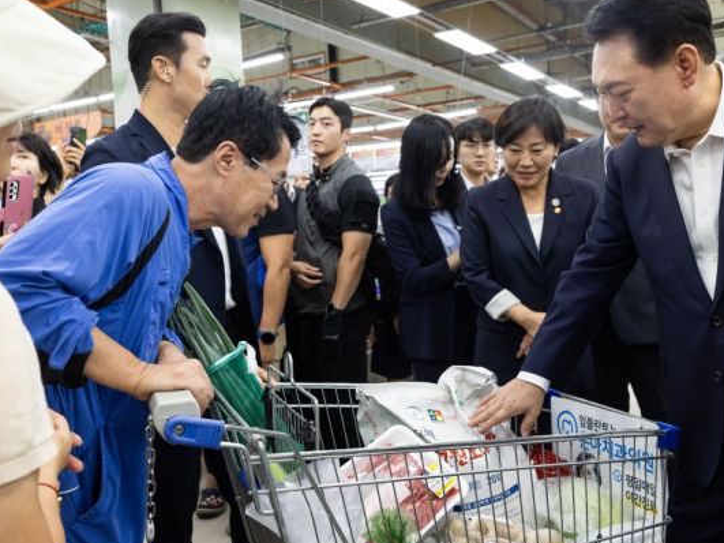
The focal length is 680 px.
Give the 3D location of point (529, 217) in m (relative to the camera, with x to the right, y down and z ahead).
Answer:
(0.63, -0.20, 2.57)

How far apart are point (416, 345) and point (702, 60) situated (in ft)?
5.88

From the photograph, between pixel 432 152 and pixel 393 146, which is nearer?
pixel 432 152

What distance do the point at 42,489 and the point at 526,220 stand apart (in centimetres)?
208

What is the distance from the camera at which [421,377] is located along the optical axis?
9.87 feet

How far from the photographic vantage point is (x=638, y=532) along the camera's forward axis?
1.35m

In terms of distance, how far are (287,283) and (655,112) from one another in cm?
184

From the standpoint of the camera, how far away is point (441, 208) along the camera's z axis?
3.15 meters

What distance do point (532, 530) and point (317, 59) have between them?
1180 centimetres

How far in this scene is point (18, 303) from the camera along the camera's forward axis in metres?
1.15

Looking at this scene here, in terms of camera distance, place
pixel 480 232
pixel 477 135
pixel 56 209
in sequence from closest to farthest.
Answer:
pixel 56 209, pixel 480 232, pixel 477 135

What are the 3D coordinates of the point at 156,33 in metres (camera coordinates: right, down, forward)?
(-0.67, -0.77, 2.23)

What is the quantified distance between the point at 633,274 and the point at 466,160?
55.2 inches

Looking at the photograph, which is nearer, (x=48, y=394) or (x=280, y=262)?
(x=48, y=394)

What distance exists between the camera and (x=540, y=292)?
2.50m

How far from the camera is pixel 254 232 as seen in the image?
2.97 meters

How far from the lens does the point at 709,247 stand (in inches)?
53.8

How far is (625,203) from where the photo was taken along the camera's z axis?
1.56 meters

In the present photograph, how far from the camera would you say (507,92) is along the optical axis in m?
13.2

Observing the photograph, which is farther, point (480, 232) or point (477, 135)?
point (477, 135)

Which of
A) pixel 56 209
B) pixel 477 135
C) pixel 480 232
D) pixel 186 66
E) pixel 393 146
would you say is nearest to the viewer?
pixel 56 209

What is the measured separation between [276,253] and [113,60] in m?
4.19

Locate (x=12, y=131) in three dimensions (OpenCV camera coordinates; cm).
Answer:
(-41, -17, 81)
